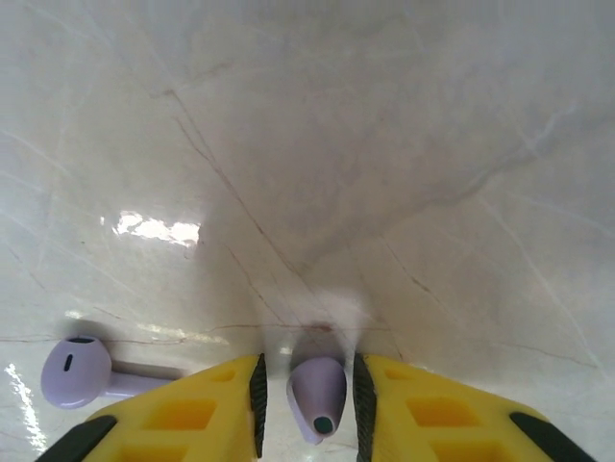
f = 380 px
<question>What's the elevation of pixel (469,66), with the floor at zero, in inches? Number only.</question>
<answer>0.0</answer>
